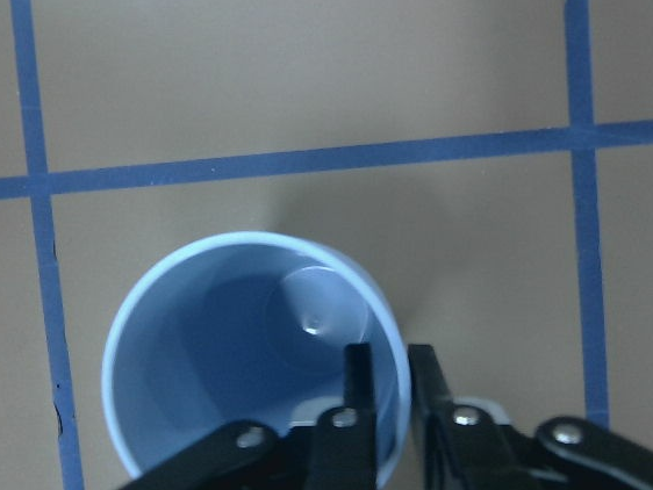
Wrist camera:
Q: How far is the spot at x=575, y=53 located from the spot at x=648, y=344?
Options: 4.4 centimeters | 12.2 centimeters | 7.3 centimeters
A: 12.2 centimeters
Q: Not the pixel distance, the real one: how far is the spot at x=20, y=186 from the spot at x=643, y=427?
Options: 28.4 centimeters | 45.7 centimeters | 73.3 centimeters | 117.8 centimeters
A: 28.4 centimeters
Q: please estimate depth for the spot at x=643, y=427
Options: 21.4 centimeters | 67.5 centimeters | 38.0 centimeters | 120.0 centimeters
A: 21.4 centimeters
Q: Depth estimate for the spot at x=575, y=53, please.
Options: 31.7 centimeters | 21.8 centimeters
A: 21.8 centimeters
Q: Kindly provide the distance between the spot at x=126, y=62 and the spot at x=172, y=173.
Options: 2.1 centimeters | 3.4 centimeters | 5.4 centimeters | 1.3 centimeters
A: 5.4 centimeters
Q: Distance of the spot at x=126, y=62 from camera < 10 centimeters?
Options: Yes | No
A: No
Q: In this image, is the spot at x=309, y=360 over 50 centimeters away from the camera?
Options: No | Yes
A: No
